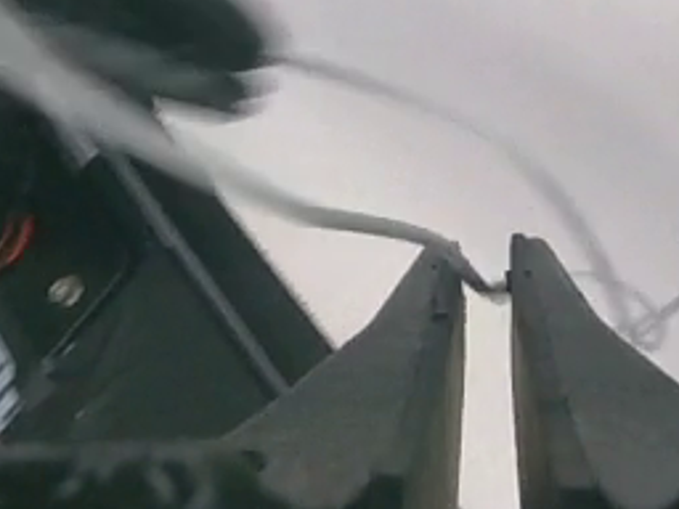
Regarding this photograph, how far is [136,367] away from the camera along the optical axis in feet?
1.627

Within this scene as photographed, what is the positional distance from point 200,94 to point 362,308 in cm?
33.0

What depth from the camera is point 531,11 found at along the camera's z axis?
415 millimetres

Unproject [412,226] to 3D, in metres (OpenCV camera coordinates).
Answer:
(0.031, -0.012, 0.430)

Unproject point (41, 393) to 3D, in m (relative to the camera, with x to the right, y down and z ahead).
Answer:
(-0.138, 0.064, 0.521)

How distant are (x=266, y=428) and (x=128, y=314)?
0.425 metres

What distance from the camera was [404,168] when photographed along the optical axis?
439 millimetres

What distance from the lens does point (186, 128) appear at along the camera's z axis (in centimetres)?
50.6

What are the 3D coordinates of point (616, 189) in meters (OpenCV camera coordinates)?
(0.106, -0.025, 0.388)

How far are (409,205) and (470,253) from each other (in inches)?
1.39

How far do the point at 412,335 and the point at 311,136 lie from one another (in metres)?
0.363

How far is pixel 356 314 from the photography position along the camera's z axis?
443mm

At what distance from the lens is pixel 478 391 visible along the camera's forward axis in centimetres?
40.9

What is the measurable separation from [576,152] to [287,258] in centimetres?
13.9

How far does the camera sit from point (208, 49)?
0.111 meters

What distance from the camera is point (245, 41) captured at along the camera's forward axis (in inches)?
4.44

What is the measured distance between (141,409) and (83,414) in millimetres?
33

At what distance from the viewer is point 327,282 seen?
0.453m
